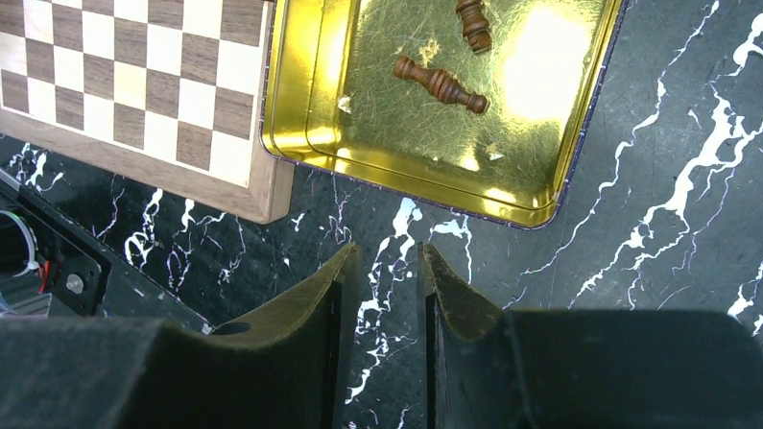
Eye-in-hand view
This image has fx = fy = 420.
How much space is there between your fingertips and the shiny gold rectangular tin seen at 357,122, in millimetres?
144 mm.
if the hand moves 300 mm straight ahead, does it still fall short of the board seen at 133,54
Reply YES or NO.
NO.
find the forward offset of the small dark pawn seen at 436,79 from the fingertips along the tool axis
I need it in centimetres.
12.2 cm.
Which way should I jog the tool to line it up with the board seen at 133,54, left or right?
Left.
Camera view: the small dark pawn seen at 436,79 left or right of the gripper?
Right.
